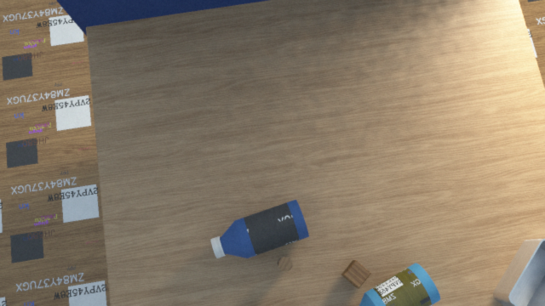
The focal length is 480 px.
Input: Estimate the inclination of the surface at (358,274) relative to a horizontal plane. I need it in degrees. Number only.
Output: 0
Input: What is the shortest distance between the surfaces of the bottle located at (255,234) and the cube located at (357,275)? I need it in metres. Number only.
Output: 0.074
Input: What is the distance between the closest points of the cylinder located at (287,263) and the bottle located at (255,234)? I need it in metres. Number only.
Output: 0.015
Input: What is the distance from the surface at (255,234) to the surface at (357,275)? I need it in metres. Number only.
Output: 0.163
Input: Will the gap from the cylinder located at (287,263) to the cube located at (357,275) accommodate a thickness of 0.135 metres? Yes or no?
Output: no
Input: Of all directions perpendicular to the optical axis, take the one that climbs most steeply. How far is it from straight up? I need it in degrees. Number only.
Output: 78
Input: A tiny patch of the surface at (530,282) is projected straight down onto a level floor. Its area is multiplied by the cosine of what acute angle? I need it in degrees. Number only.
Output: 0
